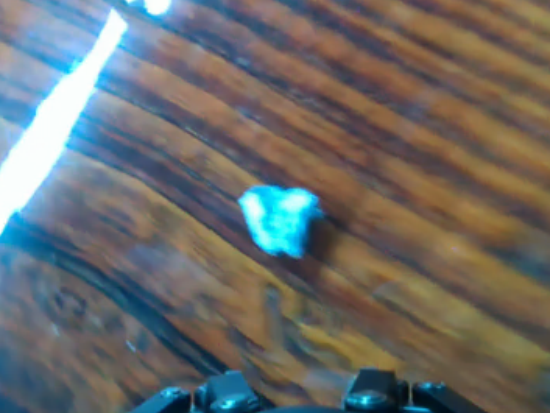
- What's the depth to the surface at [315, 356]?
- about 351 mm
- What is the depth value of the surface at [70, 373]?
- about 375 mm
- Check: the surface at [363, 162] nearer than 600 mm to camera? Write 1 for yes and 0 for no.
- 1
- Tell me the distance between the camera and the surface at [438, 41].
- about 353 mm
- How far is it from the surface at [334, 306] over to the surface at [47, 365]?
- about 154 mm
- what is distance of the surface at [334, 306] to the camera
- about 352 mm
